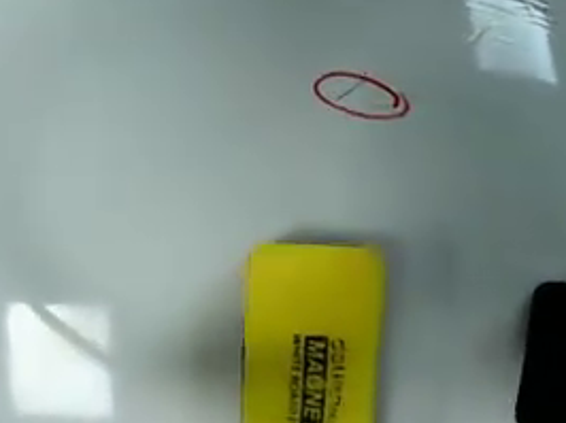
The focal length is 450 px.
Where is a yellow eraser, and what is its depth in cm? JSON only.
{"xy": [315, 296], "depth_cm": 15.9}
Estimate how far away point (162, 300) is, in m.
0.181
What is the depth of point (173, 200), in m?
0.183
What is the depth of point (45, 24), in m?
0.183
